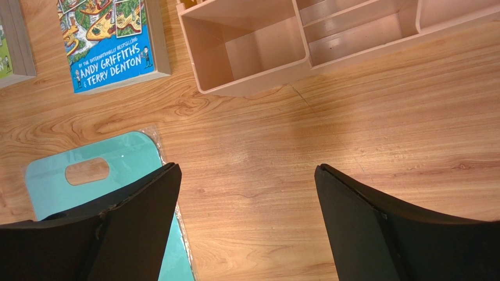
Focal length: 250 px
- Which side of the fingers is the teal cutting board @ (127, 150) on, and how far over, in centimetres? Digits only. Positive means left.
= +15.4
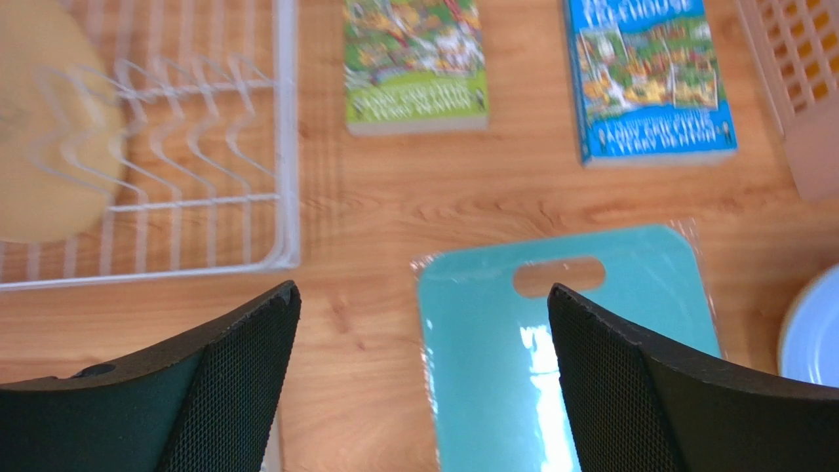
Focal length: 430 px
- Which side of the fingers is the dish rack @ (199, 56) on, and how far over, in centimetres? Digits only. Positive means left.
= +22.9
